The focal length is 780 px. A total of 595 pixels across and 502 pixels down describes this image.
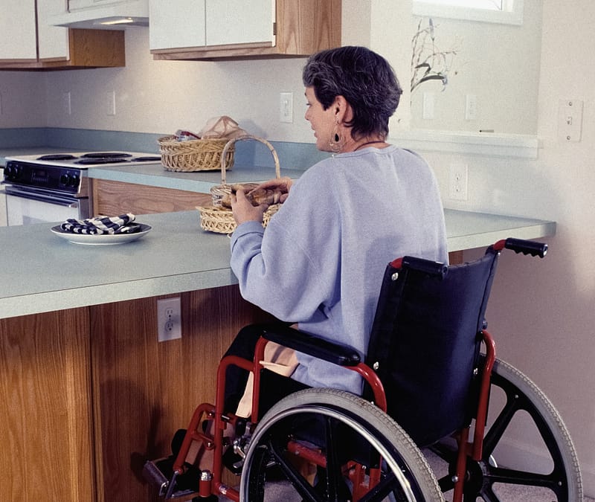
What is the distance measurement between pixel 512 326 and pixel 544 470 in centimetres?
45

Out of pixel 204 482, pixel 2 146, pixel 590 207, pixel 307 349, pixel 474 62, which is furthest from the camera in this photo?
pixel 2 146

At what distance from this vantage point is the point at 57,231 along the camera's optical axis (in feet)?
5.95

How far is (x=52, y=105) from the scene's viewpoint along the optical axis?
190 inches

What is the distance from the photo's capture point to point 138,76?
4137 millimetres

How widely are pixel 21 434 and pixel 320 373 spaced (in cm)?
70

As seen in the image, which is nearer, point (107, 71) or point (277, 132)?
point (277, 132)

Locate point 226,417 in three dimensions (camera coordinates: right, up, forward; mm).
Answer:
(-153, -358, 1682)

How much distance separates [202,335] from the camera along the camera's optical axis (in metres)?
2.03

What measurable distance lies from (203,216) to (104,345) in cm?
42

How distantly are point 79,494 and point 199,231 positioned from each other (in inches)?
27.8

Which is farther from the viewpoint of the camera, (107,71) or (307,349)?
(107,71)

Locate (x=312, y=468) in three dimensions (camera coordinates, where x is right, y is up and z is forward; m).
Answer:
(0.05, -0.66, 2.37)

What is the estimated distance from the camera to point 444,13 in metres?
3.56

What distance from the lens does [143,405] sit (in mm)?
1950

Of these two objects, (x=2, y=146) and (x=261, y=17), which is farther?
(x=2, y=146)

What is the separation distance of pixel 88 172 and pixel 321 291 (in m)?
2.30

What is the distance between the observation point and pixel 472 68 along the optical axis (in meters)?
3.75

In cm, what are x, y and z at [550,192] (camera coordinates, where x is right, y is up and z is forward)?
(75, 17, 232)

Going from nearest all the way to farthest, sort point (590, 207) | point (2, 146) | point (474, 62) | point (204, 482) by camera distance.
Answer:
point (204, 482)
point (590, 207)
point (474, 62)
point (2, 146)

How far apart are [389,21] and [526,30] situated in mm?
1254

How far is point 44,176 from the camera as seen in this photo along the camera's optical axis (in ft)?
11.8

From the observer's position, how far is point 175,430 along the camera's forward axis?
80.1 inches
